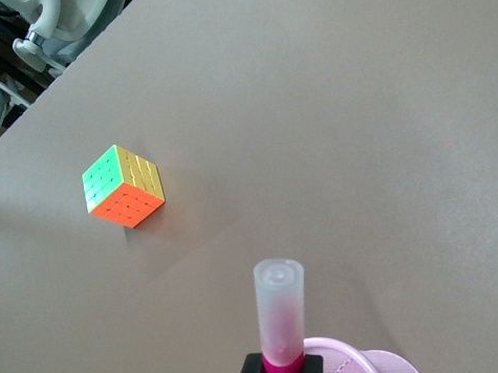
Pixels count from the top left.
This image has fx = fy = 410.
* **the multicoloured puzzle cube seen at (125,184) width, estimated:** 9 centimeters
